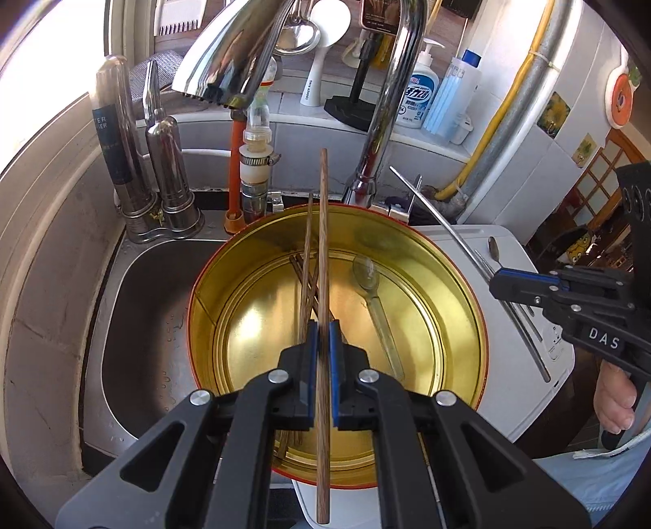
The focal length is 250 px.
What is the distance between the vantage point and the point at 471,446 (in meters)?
0.049

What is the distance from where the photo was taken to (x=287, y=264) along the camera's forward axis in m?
0.303

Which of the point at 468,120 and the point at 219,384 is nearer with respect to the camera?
the point at 219,384

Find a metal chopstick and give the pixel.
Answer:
(439, 212)

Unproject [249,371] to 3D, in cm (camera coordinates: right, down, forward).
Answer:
(-7.2, 10.4, 22.3)

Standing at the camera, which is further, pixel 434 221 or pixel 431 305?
pixel 434 221

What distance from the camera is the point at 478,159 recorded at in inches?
14.80

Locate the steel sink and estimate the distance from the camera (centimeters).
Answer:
(138, 309), 29.9 centimeters

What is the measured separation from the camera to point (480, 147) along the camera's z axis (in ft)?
1.200

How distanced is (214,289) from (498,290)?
23.6 centimetres

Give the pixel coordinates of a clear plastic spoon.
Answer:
(368, 272)

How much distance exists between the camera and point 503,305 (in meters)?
0.333

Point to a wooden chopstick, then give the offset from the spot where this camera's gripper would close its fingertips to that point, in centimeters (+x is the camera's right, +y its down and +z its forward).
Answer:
(323, 228), offset (0.1, -5.8, 2.1)

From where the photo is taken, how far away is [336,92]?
1.311 feet

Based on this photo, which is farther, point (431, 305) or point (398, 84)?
point (431, 305)

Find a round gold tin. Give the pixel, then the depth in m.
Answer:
(211, 293), 0.213 m

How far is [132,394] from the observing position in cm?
23.5

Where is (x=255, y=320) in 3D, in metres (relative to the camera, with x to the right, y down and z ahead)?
(-0.072, 0.057, 0.257)

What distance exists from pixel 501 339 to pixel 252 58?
426 mm

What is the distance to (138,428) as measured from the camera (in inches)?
8.17

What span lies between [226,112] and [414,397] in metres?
0.424

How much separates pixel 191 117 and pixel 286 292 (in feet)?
1.048
